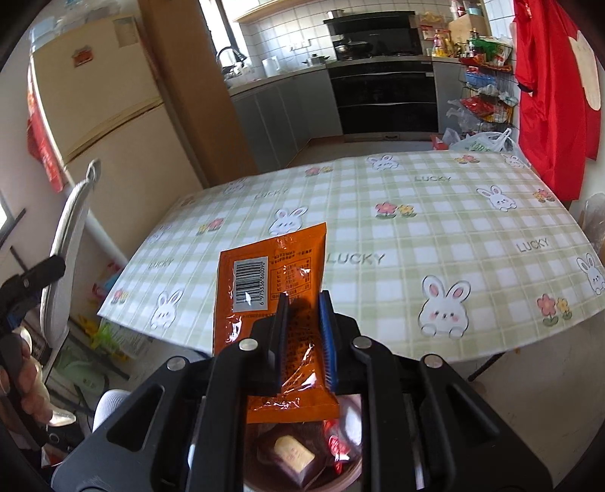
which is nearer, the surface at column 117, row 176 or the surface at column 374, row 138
The surface at column 117, row 176.
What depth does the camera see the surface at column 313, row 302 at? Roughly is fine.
About 4 inches.
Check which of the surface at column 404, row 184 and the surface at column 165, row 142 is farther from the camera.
The surface at column 165, row 142.
